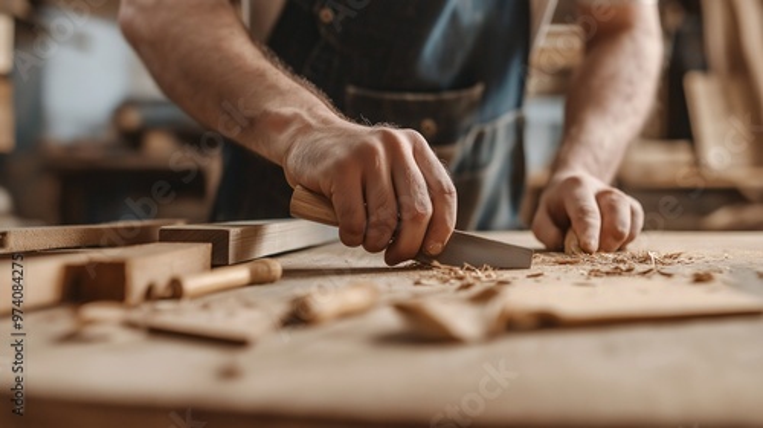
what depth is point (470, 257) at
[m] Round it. ~1.14 m
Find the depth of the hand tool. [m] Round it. ~1.14 m
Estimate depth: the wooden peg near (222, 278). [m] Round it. ~0.98 m
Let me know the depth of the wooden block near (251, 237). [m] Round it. ~1.17 m
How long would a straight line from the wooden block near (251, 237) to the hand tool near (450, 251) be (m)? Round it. ~0.22 m
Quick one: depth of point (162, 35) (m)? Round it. ~1.53 m
